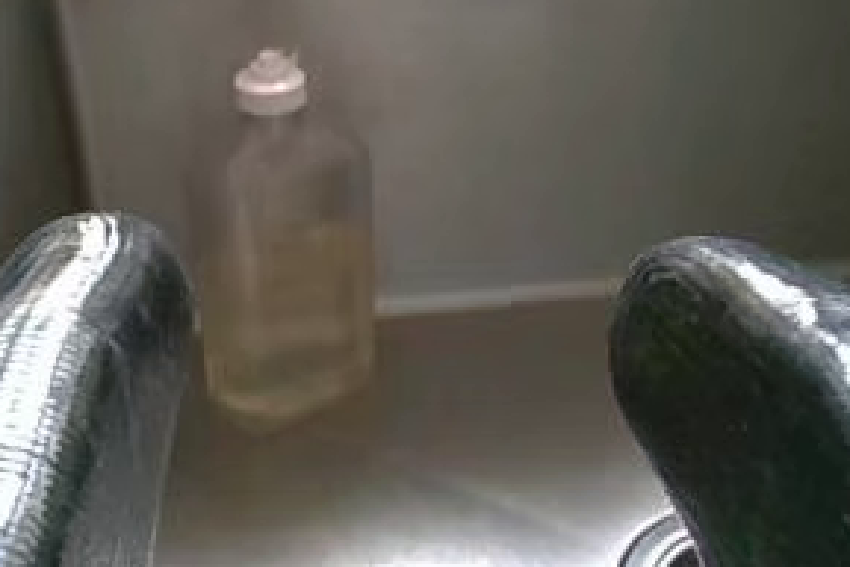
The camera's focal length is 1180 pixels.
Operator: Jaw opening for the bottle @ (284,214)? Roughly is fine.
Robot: 79 millimeters.
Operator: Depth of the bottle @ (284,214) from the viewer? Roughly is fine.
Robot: 504 millimeters.
